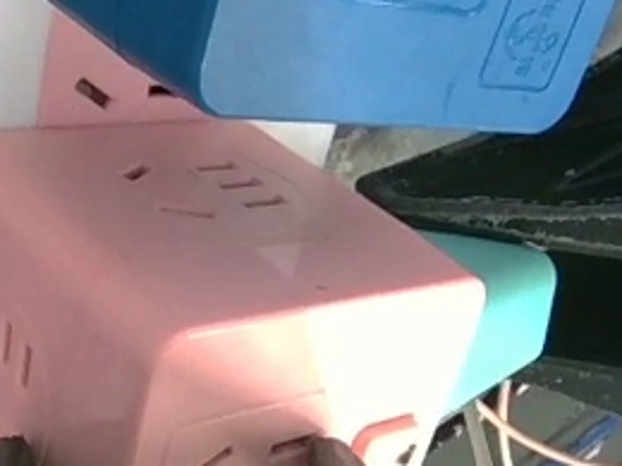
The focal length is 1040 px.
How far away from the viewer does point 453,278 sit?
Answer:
14.2 cm.
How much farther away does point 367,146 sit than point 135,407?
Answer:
14.1 cm.
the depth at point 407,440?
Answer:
15.4 cm.
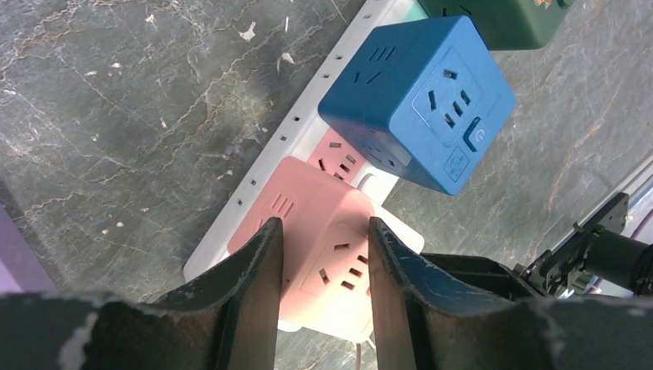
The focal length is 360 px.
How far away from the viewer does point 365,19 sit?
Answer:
20.2 cm.
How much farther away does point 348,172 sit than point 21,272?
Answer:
5.3 cm.
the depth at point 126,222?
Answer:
18.5 cm.
